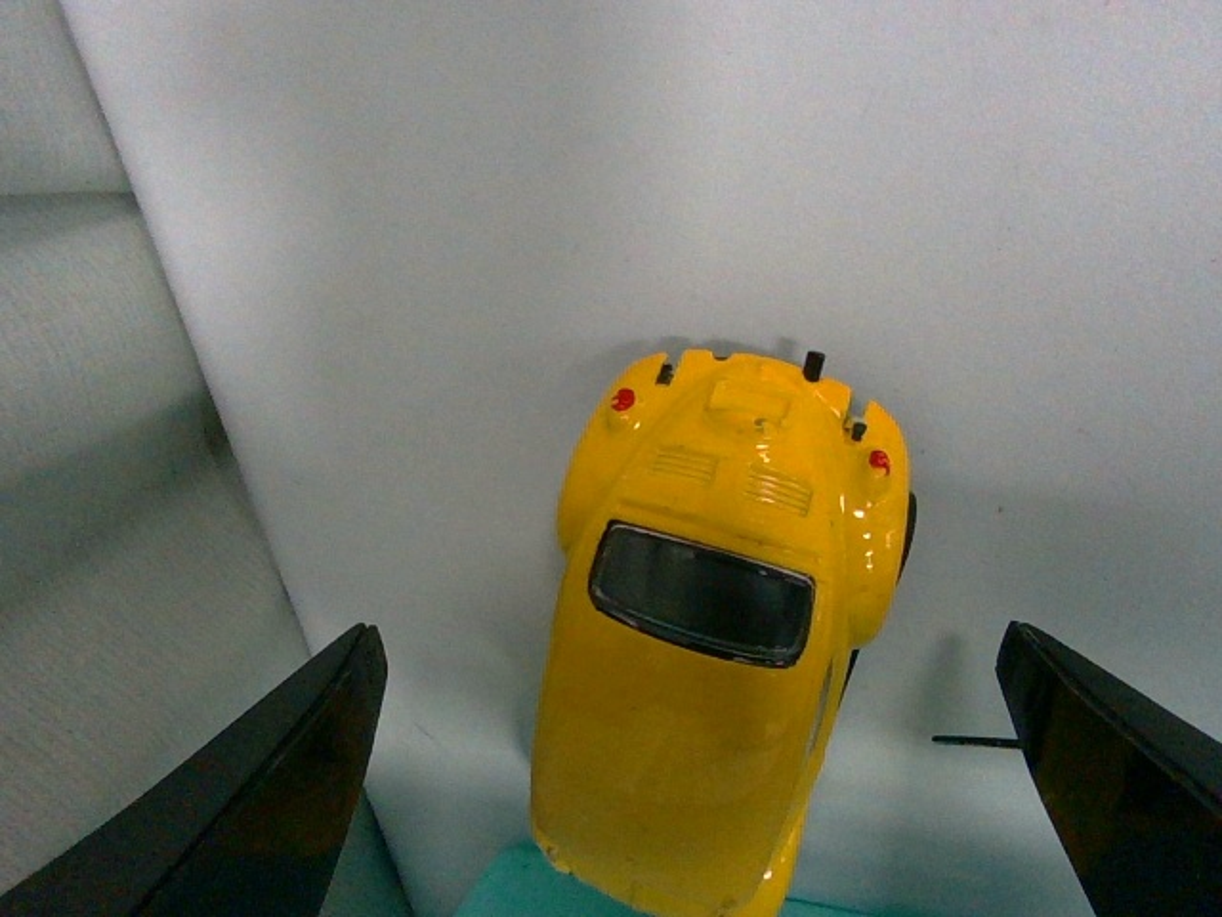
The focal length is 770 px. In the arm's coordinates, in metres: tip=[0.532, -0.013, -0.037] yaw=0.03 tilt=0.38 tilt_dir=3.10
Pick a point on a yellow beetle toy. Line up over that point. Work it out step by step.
Yellow beetle toy: pixel (716, 633)
Where the gripper would land: (677, 630)
Error right in the image: about 0.007 m
Error up in the image: about 0.011 m
Image right, in the arm's axes = (cos(yaw), sin(yaw)) = (cos(0.03), sin(0.03)) = (1.000, 0.030)
Image up, in the arm's axes = (-sin(yaw), cos(yaw)) = (-0.030, 1.000)
Move = error right * image right + error up * image up = 0.007 * (1.000, 0.030) + 0.011 * (-0.030, 1.000) = (0.007, 0.011) m
New position = tip + move = (0.532, -0.013) + (0.007, 0.011) = (0.539, -0.002) m
Length of the move = sqrt(0.007^2 + 0.011^2) = 0.013 m
Lined up already (within 0.02 m)? 0.013 < 0.02, so yes
